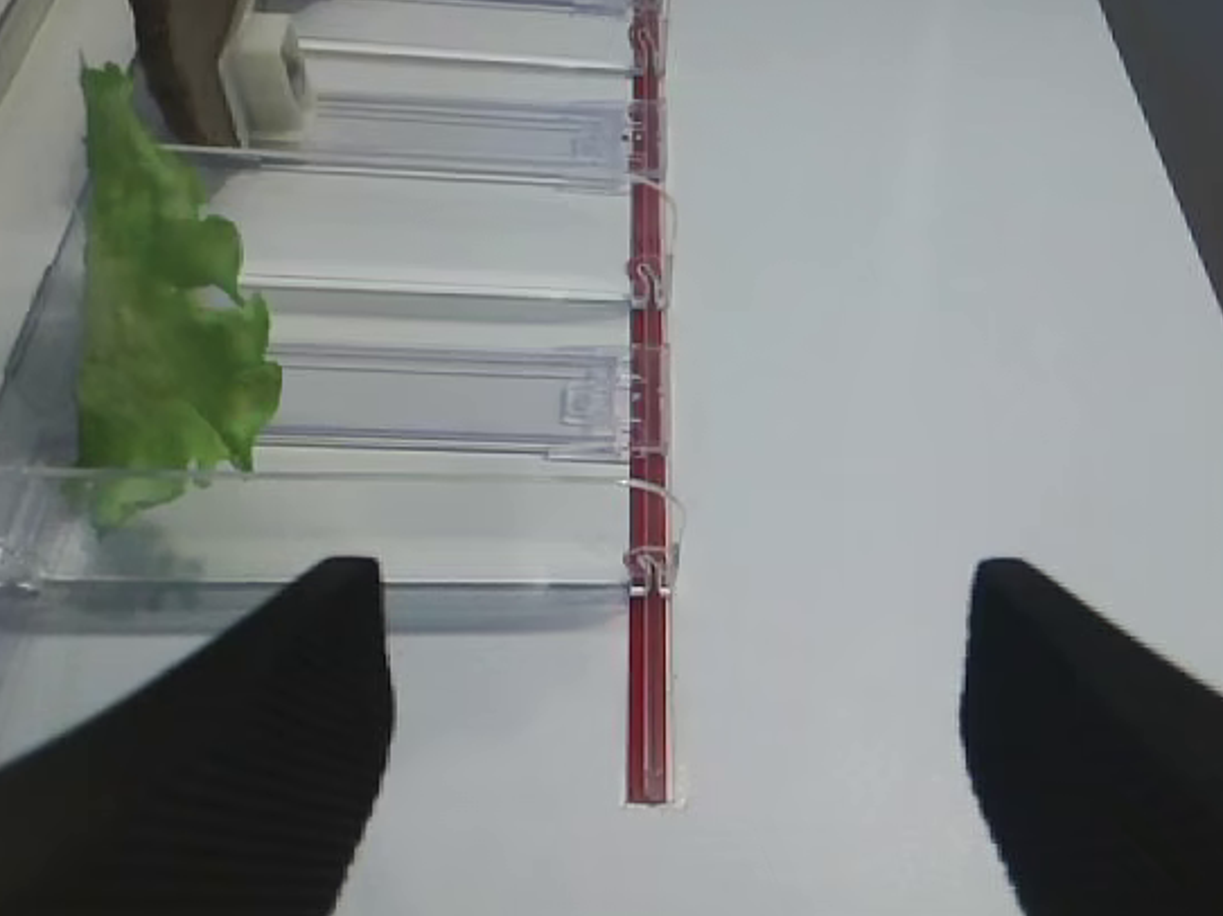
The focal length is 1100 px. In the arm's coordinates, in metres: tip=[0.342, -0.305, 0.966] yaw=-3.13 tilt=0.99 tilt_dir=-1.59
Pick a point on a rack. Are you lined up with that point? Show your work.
Rack: pixel (456, 398)
Spot straight below the gripper: (645, 901)
Error right in the image: about -0.060 m
Error up in the image: about 0.141 m
Image right, in the arm's axes = (cos(yaw), sin(yaw)) = (cos(-3.13), sin(-3.13)) = (-1.000, -0.012)
Image up, in the arm's axes = (-sin(yaw), cos(yaw)) = (0.012, -1.000)
Move = error right * image right + error up * image up = -0.060 * (-1.000, -0.012) + 0.141 * (0.012, -1.000) = (0.062, -0.140) m
Target = tip + move = (0.342, -0.305) + (0.062, -0.140) = (0.404, -0.445) m
Length of the move = sqrt(0.062^2 + (-0.140)^2) = 0.153 m
Lined up (within 0.02 m)? 0.153 >= 0.02, so no
